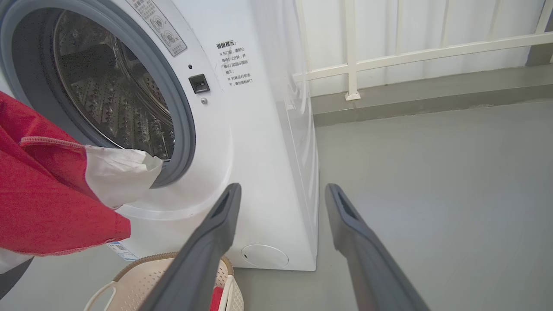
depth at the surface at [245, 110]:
256 millimeters.
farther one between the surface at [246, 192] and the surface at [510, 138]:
The surface at [510, 138].
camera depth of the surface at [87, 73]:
468 millimeters.
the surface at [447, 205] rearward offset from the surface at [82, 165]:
260 millimeters.
